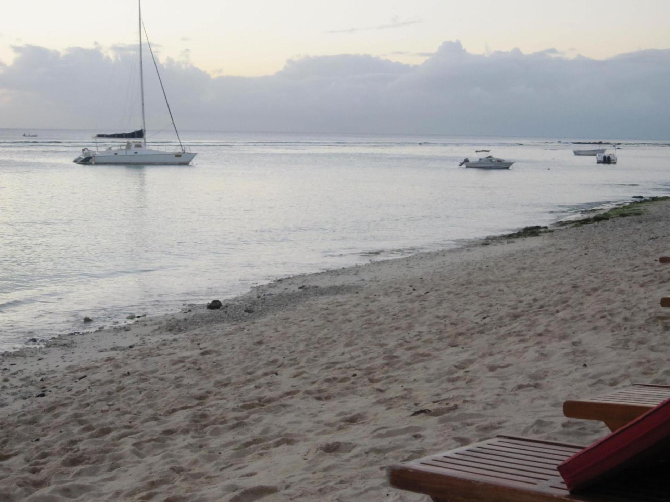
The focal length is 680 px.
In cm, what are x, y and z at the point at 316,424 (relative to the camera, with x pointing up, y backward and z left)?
(-130, -508, 14)

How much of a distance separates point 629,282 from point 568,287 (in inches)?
29.9

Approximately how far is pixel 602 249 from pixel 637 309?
6.28 meters

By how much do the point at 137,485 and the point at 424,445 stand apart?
182cm

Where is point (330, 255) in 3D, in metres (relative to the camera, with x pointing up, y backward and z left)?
(-0.13, -18.47, 0.13)

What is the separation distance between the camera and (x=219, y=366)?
23.5 ft

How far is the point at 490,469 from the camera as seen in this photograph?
6.75 ft

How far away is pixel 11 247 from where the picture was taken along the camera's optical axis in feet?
64.8

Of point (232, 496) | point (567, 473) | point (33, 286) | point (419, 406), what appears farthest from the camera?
point (33, 286)

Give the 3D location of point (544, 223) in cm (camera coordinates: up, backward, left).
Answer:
(102, -2538, -782)

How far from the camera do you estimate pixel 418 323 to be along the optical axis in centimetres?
808

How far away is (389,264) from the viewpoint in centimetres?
1537

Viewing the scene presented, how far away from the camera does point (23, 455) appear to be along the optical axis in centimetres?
513

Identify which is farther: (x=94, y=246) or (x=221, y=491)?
(x=94, y=246)

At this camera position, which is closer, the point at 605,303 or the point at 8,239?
the point at 605,303

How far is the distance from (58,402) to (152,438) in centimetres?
172

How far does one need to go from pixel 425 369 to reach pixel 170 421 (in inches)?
89.5

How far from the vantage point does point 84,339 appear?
969 cm

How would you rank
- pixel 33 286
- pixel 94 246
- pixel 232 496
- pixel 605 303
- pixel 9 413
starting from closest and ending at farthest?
pixel 232 496 → pixel 9 413 → pixel 605 303 → pixel 33 286 → pixel 94 246

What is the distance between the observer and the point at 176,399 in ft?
20.0

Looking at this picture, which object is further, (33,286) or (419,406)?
(33,286)

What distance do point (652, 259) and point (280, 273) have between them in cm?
795

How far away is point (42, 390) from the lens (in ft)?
23.0
